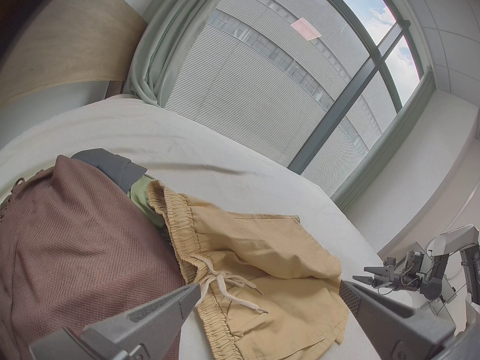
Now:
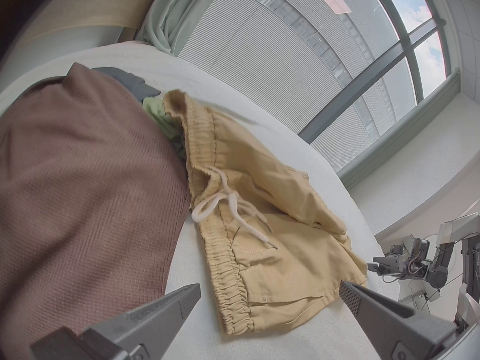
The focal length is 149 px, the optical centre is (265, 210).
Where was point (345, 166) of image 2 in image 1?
[339, 186]
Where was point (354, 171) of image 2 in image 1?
[350, 189]
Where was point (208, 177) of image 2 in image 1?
[195, 267]
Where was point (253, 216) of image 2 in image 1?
[242, 287]
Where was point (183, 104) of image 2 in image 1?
[163, 200]
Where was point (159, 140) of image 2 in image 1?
[149, 236]
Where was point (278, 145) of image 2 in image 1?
[267, 190]
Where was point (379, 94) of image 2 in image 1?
[361, 109]
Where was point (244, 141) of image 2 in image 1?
[223, 232]
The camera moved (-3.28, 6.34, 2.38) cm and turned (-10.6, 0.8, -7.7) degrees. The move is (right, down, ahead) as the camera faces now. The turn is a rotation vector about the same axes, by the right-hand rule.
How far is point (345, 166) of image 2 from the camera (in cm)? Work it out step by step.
Match in image 1: (339, 186)
Lens distortion: too large to triangulate
Estimated depth ≈ 171.9 cm
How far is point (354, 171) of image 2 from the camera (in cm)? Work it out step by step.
Match in image 1: (350, 189)
Lens distortion: too large to triangulate
Estimated depth ≈ 168.3 cm
